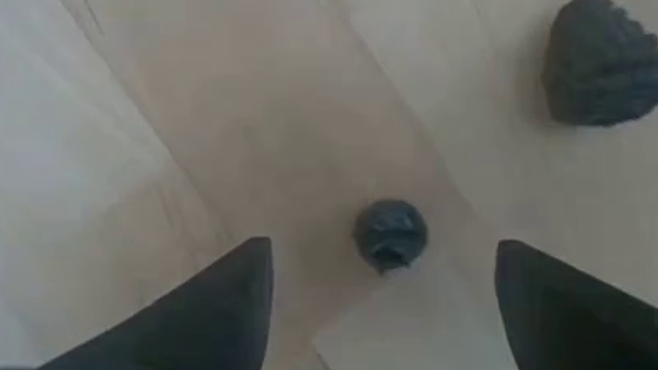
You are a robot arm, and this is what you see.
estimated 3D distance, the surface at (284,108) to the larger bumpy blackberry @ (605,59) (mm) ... 60
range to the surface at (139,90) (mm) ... 101
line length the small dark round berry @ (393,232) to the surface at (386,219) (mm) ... 3
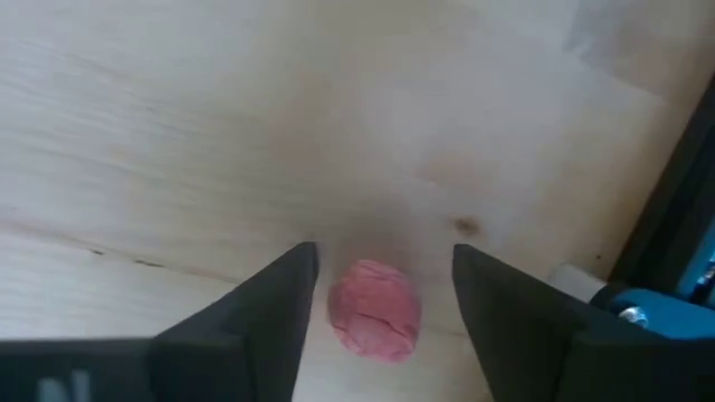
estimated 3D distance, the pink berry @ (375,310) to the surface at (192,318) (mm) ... 43
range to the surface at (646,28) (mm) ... 92
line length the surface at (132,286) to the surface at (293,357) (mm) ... 53
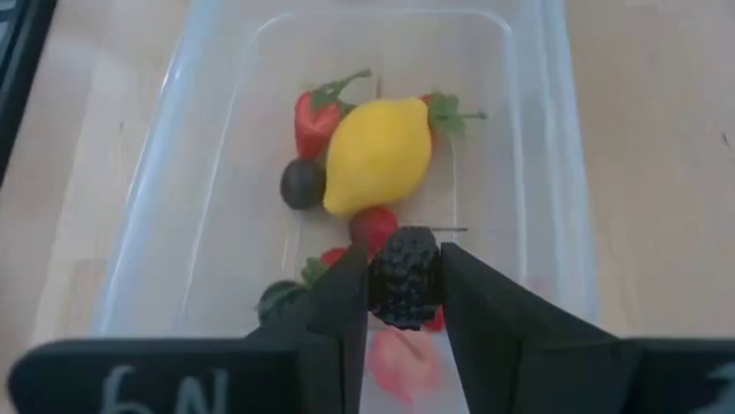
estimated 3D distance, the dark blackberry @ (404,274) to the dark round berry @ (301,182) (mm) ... 84
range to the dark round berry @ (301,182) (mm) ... 161
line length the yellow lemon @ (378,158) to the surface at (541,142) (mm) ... 82
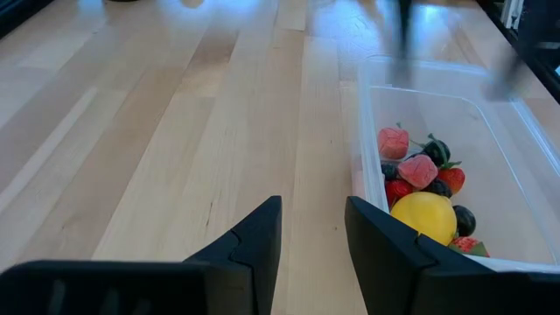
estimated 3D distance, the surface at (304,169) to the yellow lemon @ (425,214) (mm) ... 111
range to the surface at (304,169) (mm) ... 275
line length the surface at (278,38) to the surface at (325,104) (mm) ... 155
